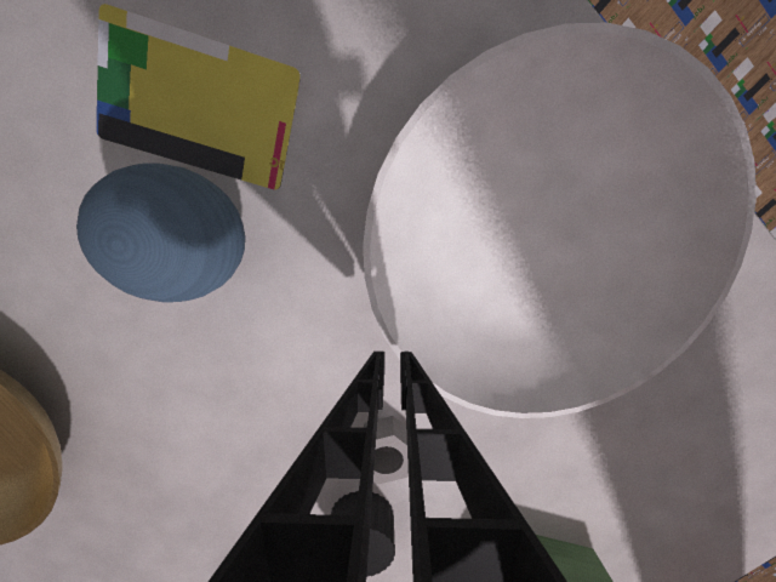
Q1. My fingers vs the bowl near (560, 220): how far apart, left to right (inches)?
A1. 3.3 in to the right

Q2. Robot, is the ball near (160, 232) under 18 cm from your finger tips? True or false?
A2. true

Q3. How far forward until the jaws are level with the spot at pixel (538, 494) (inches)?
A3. 1.7 in

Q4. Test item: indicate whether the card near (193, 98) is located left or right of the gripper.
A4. left

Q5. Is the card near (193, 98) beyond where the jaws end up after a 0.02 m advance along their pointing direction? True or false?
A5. true

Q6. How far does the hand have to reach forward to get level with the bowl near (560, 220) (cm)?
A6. 4.3 cm

